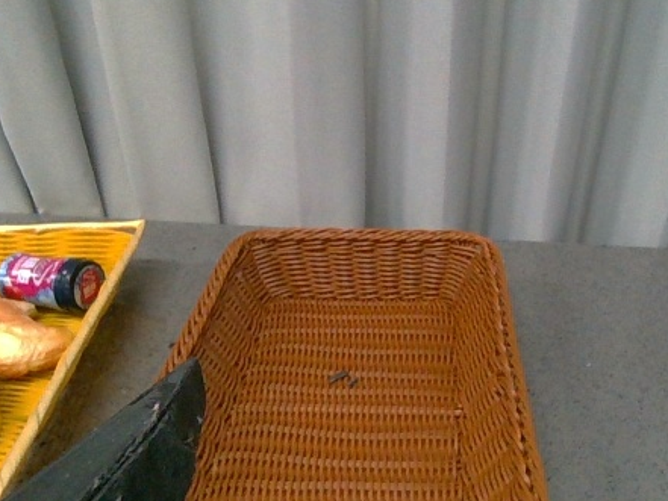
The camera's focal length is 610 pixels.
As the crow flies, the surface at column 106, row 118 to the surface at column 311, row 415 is 0.428 metres.
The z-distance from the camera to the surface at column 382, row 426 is 0.435 metres.
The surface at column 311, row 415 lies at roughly 0.448 metres from the camera.
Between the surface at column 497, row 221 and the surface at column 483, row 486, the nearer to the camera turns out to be the surface at column 483, row 486.
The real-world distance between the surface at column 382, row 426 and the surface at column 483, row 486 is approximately 0.091 metres.
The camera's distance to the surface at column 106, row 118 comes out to 0.688 metres.
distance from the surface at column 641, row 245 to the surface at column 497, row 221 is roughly 0.166 metres
